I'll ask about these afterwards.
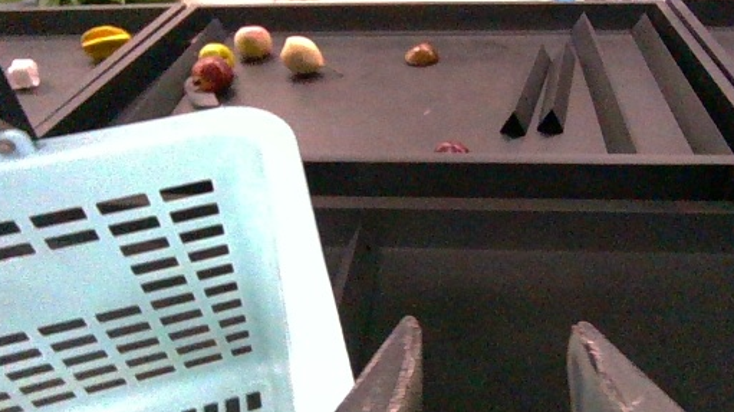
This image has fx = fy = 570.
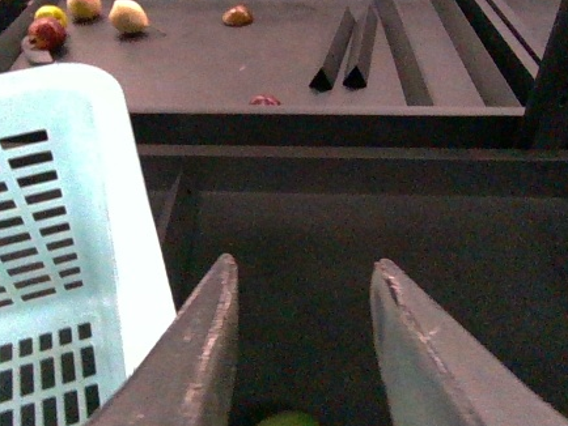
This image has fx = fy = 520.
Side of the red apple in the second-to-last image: left.
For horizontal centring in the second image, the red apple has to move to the right.
